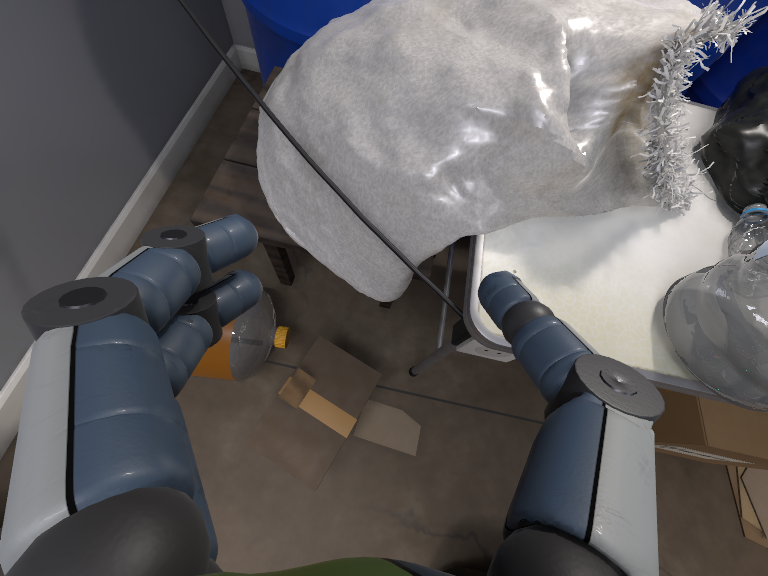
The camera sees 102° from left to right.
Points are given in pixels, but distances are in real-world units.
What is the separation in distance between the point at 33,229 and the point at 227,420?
27.69 inches

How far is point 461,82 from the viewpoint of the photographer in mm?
384

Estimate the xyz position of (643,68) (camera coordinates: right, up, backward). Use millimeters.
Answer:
(295, 249, -356)

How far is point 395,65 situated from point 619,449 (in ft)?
1.629

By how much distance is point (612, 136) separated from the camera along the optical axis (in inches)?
16.42

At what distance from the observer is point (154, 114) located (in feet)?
3.561

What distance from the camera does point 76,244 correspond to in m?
0.918

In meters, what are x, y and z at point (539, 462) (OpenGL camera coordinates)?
(0.031, -0.035, -0.062)

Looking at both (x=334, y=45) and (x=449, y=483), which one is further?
(x=449, y=483)

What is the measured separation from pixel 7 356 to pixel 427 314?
46.37 inches

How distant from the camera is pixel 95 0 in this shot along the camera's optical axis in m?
0.816

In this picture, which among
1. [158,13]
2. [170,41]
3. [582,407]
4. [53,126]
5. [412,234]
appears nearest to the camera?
[582,407]

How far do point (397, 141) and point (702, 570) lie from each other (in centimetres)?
148.4

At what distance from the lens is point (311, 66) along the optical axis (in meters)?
0.495

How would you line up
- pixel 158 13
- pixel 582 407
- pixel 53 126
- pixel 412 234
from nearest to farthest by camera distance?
pixel 582 407
pixel 412 234
pixel 53 126
pixel 158 13

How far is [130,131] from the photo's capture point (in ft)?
3.306

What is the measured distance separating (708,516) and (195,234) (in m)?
1.591

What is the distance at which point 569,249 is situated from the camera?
0.455 m

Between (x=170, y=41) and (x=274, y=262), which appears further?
(x=170, y=41)

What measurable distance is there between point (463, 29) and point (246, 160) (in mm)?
450

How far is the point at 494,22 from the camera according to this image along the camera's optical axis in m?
0.426

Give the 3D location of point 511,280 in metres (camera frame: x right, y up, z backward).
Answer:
(0.049, 0.003, -0.120)

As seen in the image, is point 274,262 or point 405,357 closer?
point 274,262
